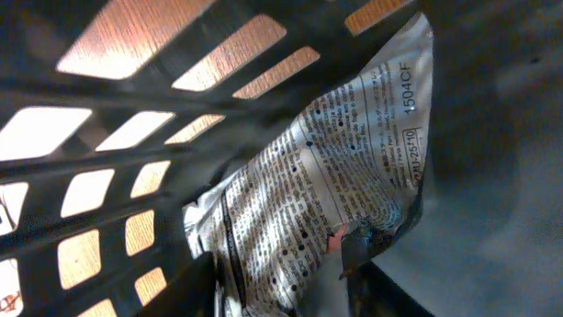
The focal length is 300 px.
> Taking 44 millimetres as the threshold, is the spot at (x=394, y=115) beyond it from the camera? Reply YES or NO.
YES
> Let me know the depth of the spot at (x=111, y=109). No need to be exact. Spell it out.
sixty-two millimetres
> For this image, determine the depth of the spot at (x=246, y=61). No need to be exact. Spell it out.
seventy millimetres
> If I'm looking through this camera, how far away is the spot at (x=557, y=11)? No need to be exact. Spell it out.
seventy-nine millimetres
